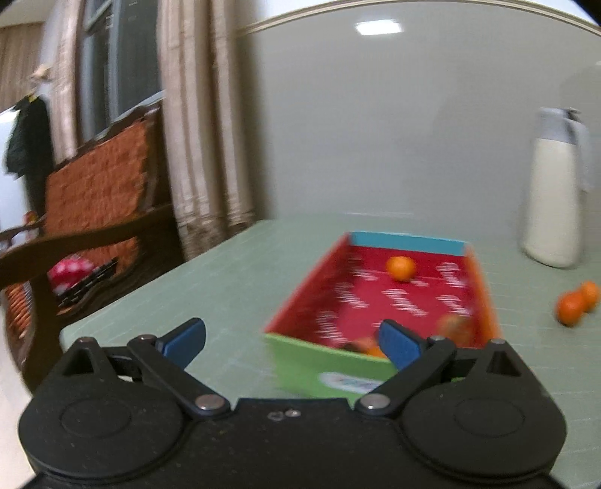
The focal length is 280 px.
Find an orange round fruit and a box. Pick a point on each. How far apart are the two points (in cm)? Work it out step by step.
Orange round fruit: pixel (401, 269), depth ≈ 33.0 cm
Box: pixel (345, 298), depth ≈ 32.2 cm
Difference in the image plane ≈ 8.0 cm
Depth difference = 33.0 − 32.2 = 0.8 cm
Straight-line distance = √(difference in the image plane² + depth difference²) = √(8.0² + 0.8²) = 8.0 cm
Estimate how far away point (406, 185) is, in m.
0.544
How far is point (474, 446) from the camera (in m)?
0.038
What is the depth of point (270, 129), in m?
0.644
